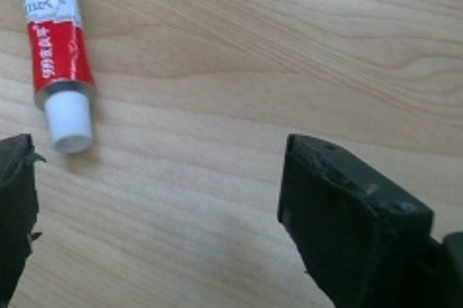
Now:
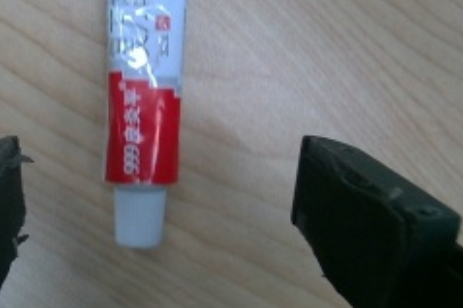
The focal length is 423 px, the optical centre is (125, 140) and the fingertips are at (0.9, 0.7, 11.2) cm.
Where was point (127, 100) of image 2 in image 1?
[39, 34]
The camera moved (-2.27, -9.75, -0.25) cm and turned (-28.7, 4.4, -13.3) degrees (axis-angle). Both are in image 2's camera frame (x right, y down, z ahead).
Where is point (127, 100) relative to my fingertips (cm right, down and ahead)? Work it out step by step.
Same point in image 1: (39, 34)
Lens distortion: small
Corrected for the turn = (39, 34) rotated by (28.7, -4.4, 13.3) degrees = (36, -287)
Disparity in y = -287 − 100 = -387 px
Pixels from centre = -287 − 140 = -427 px
Depth = (focal length × move down − pixels from centre × move ahead) / disparity = (423 × (-9.75) − (-427) × (-0.25)) / (-387) = (-4124.25 − 106.75) / (-387) = -4231 / (-387) = 10.9 cm
Right of the camera = (x − centre x) × depth / focal length = (127 − 125) × 10.9 / 423 = 0.1 cm
Down from the camera = (y − centre y) × depth / focal length = (100 − 140) × 10.9 / 423 = -1.0 cm
From the fingertips = (right, down, depth) − fingertips = (0.1, -1.0, 10.9) − (0.9, 0.7, 11.2) = (-0.8, -1.7, -0.3) cm
If I closed now, would that point be between the fingertips? maybe
